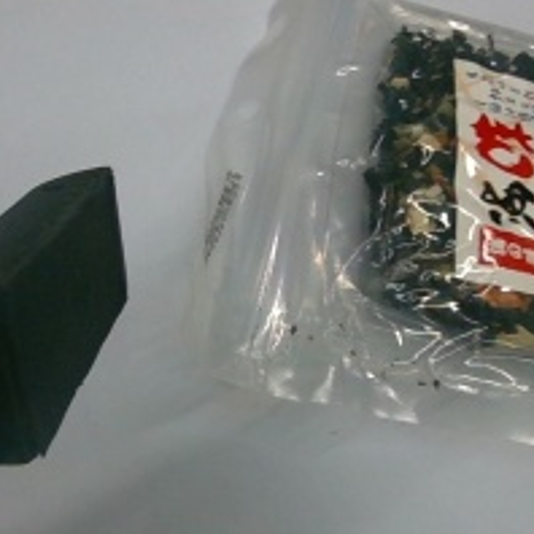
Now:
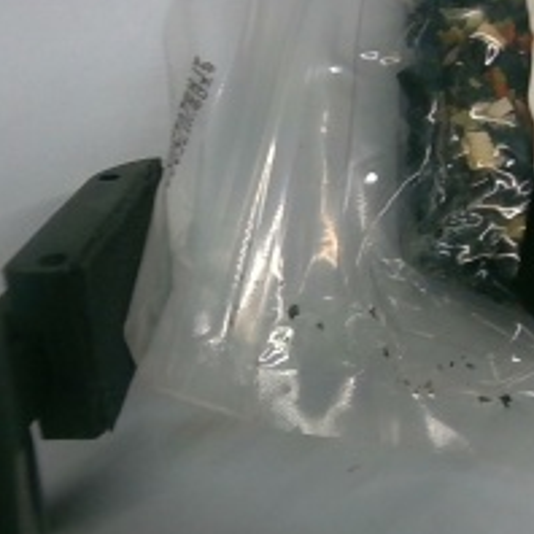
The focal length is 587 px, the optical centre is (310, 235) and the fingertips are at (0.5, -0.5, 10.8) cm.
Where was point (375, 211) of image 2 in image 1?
[343, 264]
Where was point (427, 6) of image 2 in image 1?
[385, 124]
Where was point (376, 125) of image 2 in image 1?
[346, 208]
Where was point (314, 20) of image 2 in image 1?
[305, 141]
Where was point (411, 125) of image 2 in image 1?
[370, 207]
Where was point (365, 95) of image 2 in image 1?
[339, 189]
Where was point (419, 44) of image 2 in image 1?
[378, 150]
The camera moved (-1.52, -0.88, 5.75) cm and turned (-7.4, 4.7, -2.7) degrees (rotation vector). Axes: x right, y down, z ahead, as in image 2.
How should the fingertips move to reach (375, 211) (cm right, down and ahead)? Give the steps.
Match in image 1: (343, 264)
Lens distortion: small
With the camera's turn undone = (343, 264) rotated by (7.4, -4.7, 2.7) degrees = (295, 188)
Disparity in x = 295 - 375 = -80 px
Pixels from centre = 295 - 310 = -15 px
Depth = (focal length × move right - pixels from centre × move ahead) / disparity = (587 × (-1.52) - (-15) × 5.75) / (-80) = (-892.24 - (-86.25)) / (-80) = -805.99 / (-80) = 10.1 cm
Right of the camera = (x - centre x) × depth / focal length = (375 - 310) × 10.1 / 587 = 1.1 cm
Down from the camera = (y - centre y) × depth / focal length = (211 - 235) × 10.1 / 587 = -0.4 cm
From the fingertips = (right, down, depth) - fingertips = (1.1, -0.4, 10.1) - (0.5, -0.5, 10.8) = (0.6, 0.1, -0.7) cm
Is that point where the fingertips would close? yes
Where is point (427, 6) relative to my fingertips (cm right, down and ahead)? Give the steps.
Match in image 1: (385, 124)
Lens distortion: small
With the camera's turn undone = (385, 124) rotated by (7.4, -4.7, 2.7) degrees = (345, 47)
Disparity in x = 345 - 427 = -82 px
Pixels from centre = 345 - 310 = 35 px
Depth = (focal length × move right - pixels from centre × move ahead) / disparity = (587 × (-1.52) - 35 × 5.75) / (-82) = (-892.24 - 201.25) / (-82) = -1093.49 / (-82) = 13.3 cm
Right of the camera = (x - centre x) × depth / focal length = (427 - 310) × 13.3 / 587 = 2.7 cm
Down from the camera = (y - centre y) × depth / focal length = (6 - 235) × 13.3 / 587 = -5.2 cm
From the fingertips = (right, down, depth) - fingertips = (2.7, -5.2, 13.3) - (0.5, -0.5, 10.8) = (2.2, -4.7, 2.5) cm
Is that point where the fingertips would close? no
